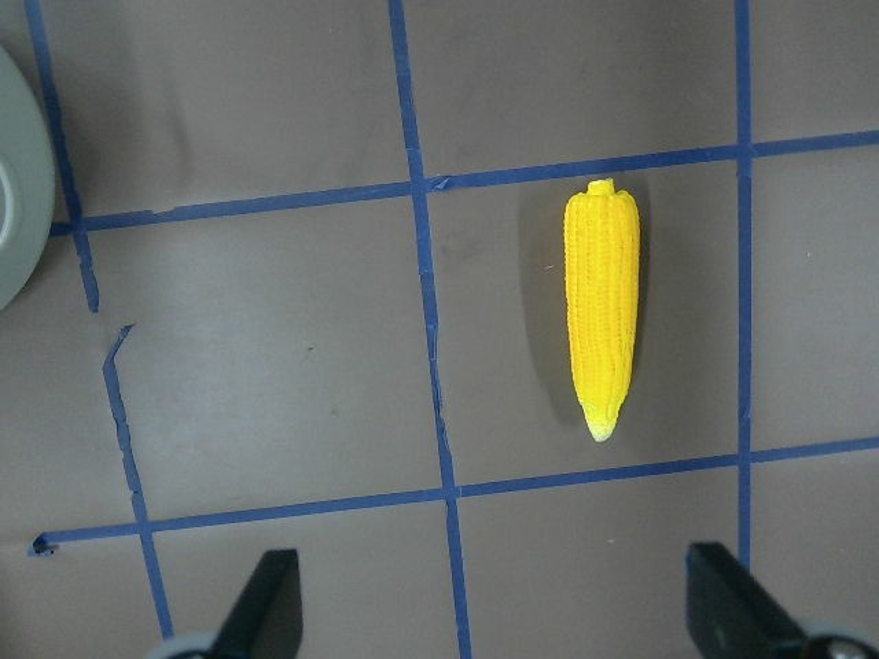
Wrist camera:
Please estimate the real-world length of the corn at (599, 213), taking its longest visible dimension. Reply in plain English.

The object referred to as the corn at (599, 213) is roughly 188 mm long.

